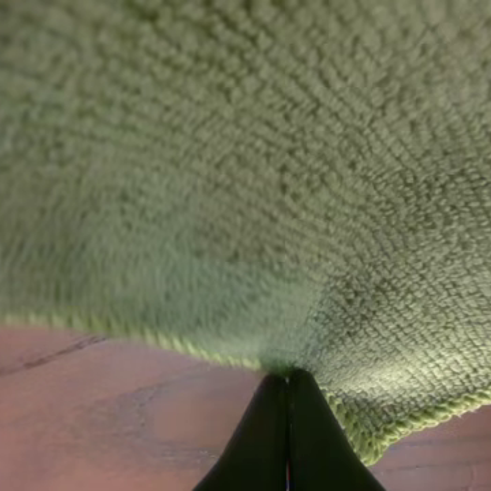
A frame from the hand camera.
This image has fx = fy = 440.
Query: Work out how much the end effector should move sideways and vertically to point at the green cloth at <283, 182>.
A) 0.1 cm right and 5.1 cm down
B) 0.1 cm right and 5.1 cm up
Result: B
